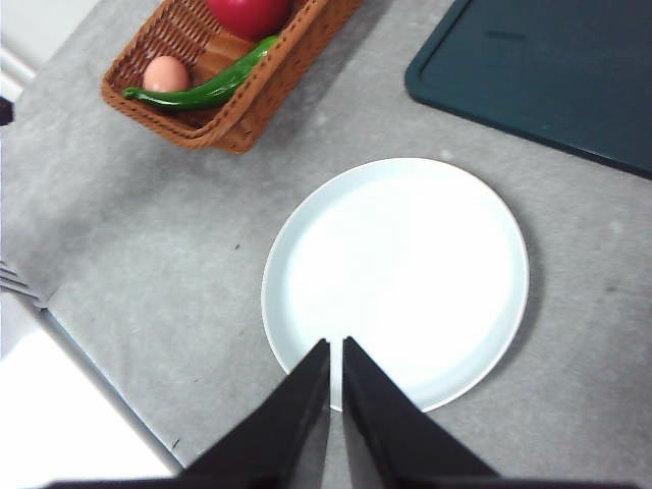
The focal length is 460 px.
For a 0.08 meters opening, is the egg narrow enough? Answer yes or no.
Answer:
Yes
